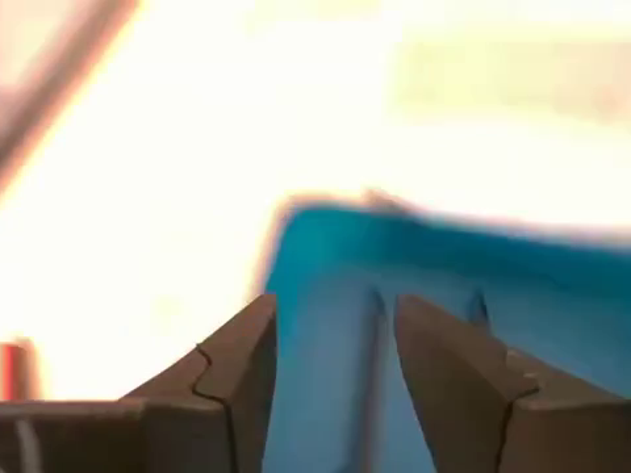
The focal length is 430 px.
distance camera the blue tray at pixel (605, 309)
(in cm) A rough figure will do. 25
Sideways adjustment for the blue tray at pixel (605, 309), in cm? A rough figure will do. Count right as positive. 17
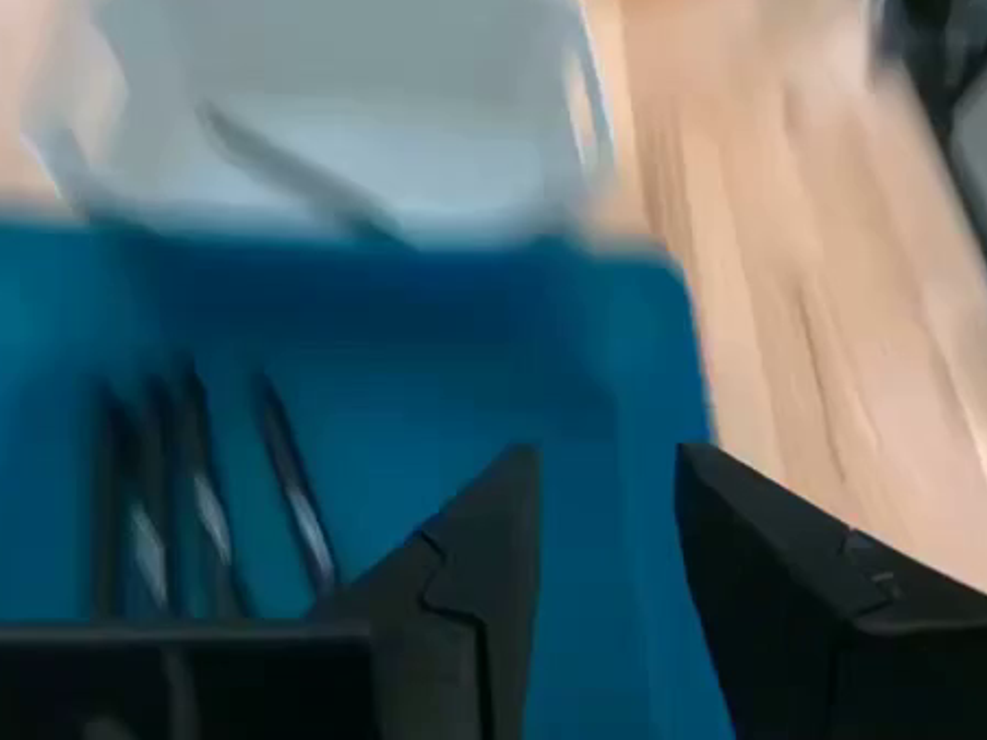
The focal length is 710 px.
distance camera the blue tray at pixel (440, 356)
(in cm) A rough figure will do. 29
Sideways adjustment for the blue tray at pixel (440, 356), in cm? A rough figure will do. Use signs: + is right. -5
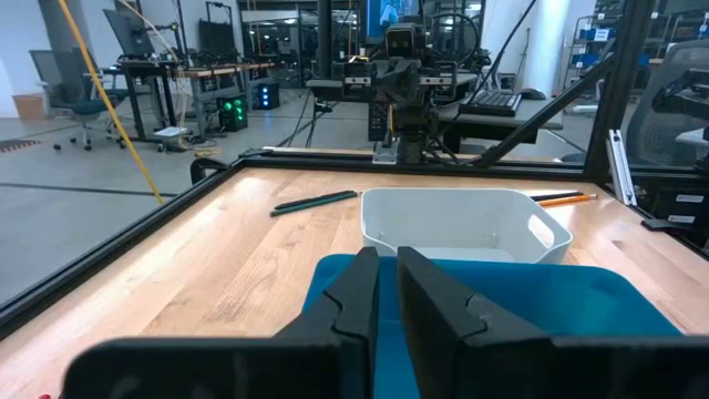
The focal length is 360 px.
distance camera the blue tray at pixel (577, 299)
(in cm) A rough figure will do. 32
Sideways adjustment for the blue tray at pixel (577, 299), in cm? A rough figure will do. Use signs: + is right. 18
